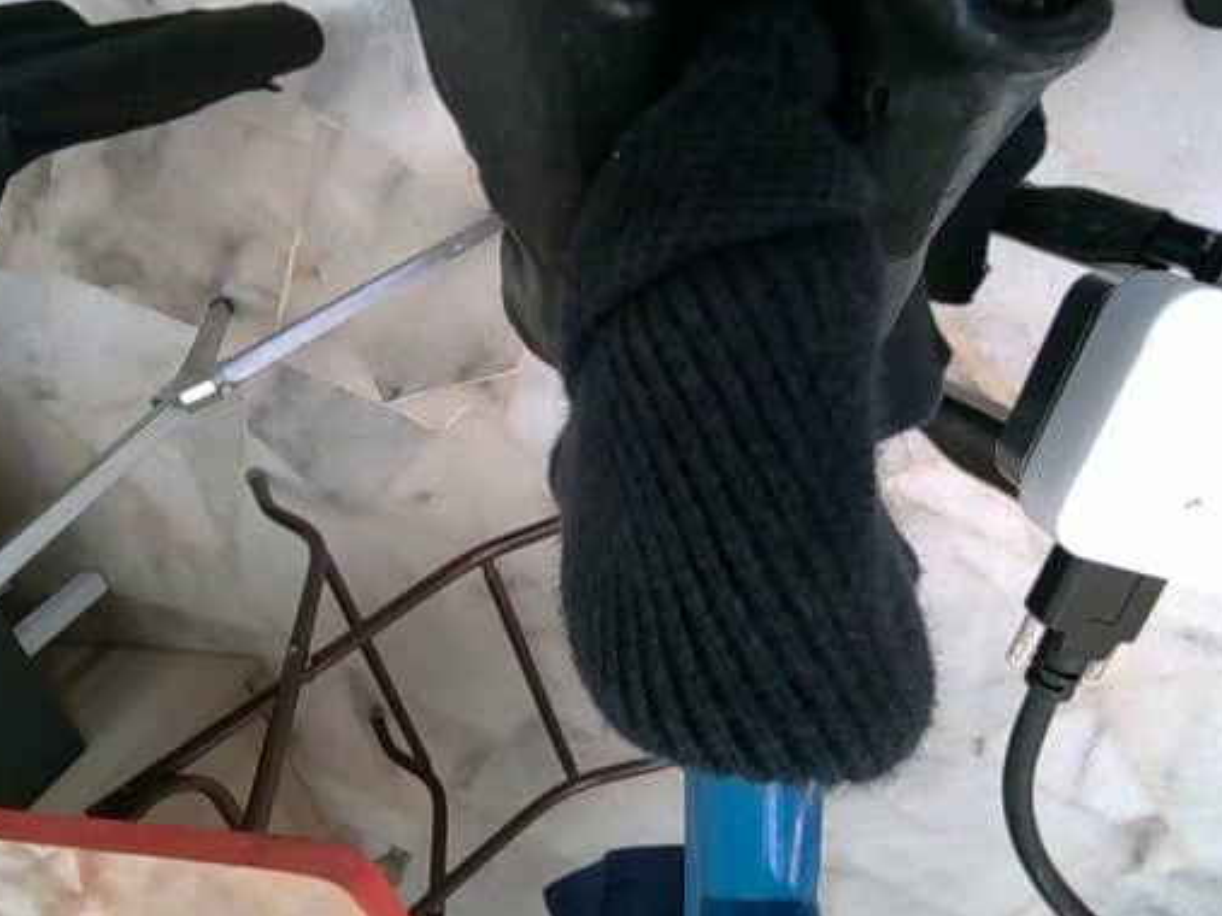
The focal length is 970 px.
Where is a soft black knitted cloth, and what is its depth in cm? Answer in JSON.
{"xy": [745, 630], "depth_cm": 5.0}
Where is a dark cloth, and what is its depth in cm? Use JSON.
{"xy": [618, 912], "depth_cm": 68.4}
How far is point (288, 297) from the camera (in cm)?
107.6
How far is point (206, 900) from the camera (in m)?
0.495
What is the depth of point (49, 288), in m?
1.143
